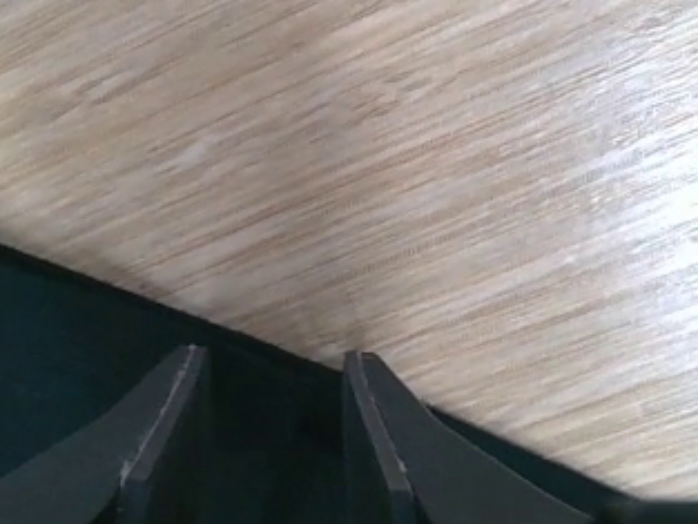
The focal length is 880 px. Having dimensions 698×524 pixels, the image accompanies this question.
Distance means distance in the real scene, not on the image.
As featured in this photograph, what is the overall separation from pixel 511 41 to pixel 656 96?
0.024 metres

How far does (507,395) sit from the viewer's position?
153 mm

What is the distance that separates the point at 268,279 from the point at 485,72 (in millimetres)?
50

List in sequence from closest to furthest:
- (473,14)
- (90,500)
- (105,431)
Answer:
(90,500) < (105,431) < (473,14)

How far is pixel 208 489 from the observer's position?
159 mm

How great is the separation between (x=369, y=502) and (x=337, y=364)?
0.049m

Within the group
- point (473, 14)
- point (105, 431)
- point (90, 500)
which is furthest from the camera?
point (473, 14)

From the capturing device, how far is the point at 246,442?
157mm

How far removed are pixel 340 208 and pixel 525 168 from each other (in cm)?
3.1

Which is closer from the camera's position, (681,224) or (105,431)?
(105,431)

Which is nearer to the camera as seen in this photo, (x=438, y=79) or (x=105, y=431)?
(x=105, y=431)

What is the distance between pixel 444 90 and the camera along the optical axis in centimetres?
14.1

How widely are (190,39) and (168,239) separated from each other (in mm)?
34

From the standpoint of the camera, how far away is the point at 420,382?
0.154m

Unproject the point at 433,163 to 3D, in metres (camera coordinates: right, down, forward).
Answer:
(0.014, -0.016, 0.144)

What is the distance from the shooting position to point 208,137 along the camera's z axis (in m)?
0.145

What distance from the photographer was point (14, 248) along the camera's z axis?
0.152m

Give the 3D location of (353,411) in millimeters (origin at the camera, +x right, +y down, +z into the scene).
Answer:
(1, 22, 130)

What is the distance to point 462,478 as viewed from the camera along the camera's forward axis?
3.61 inches

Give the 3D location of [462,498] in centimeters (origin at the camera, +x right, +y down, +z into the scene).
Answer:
(1.1, 2.3, 8.6)

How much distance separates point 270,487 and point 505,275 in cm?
5.7

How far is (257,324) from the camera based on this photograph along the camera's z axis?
0.153m
